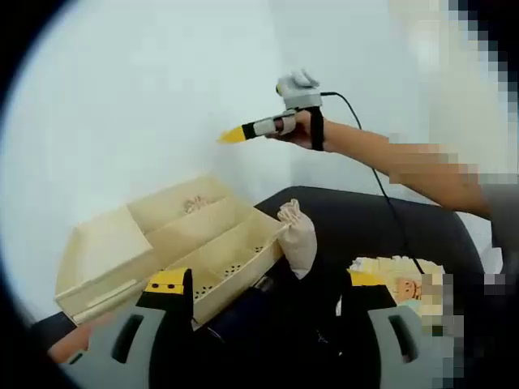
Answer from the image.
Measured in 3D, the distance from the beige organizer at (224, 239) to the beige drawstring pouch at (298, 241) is 124 mm.
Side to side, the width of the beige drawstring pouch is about 59 mm.
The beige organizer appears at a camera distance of 284 mm.
